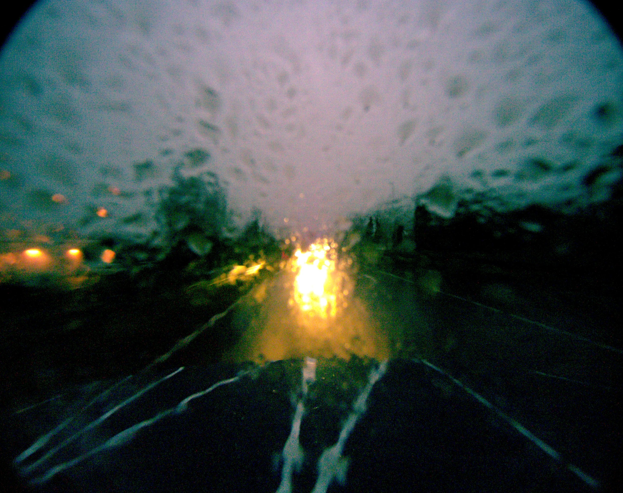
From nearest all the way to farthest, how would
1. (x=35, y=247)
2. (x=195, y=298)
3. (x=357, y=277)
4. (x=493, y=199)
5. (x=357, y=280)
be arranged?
(x=195, y=298) → (x=357, y=280) → (x=357, y=277) → (x=35, y=247) → (x=493, y=199)

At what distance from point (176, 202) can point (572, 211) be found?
268ft

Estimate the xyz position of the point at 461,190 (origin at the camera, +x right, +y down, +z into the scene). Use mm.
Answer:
(11897, -4664, 17479)

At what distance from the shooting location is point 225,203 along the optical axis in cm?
1162

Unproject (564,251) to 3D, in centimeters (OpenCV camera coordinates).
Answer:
(3268, 28, 2840)

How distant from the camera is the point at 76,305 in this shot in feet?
48.3

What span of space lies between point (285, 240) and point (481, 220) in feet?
124

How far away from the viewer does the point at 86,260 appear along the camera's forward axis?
32229 millimetres

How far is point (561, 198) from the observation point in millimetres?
34536

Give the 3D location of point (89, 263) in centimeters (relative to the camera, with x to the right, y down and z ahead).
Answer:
(-3329, 221, 3264)

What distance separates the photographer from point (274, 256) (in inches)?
2216

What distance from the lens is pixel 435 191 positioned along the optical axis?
59.2ft

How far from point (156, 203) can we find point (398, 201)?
6400 centimetres

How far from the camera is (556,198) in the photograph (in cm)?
3479

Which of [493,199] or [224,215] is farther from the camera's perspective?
[493,199]

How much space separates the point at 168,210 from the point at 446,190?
63.3 feet

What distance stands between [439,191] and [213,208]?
56.1 feet

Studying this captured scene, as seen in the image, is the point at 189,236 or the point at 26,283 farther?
the point at 26,283

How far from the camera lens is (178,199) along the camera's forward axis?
10768 millimetres

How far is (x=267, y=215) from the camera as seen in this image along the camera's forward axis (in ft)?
261

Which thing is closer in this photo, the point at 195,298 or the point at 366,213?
the point at 195,298

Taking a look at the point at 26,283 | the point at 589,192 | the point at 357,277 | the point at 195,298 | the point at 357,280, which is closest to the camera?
the point at 195,298

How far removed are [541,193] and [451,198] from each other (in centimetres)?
3106
